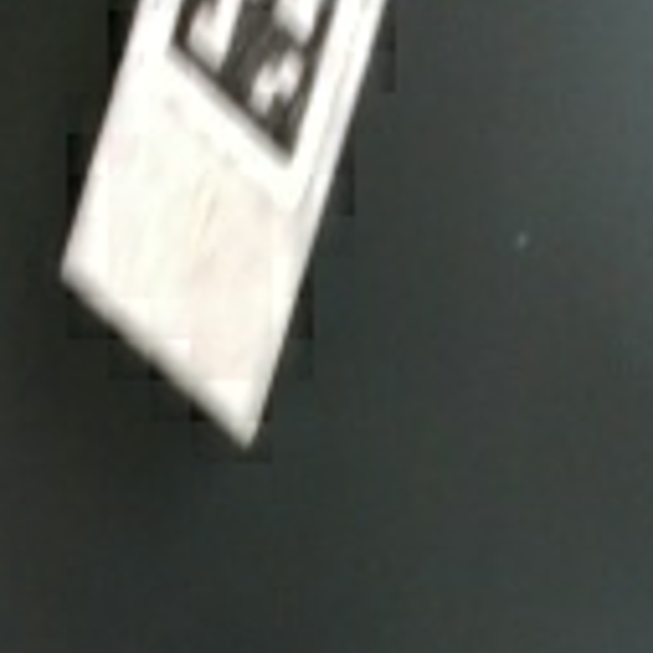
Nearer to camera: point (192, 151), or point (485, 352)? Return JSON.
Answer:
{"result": "point (192, 151)"}
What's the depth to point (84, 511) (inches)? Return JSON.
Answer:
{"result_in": 5.7}
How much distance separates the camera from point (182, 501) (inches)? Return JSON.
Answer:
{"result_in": 5.7}
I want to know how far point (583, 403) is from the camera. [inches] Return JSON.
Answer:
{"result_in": 5.8}
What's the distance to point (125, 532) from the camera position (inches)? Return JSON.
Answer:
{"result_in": 5.7}
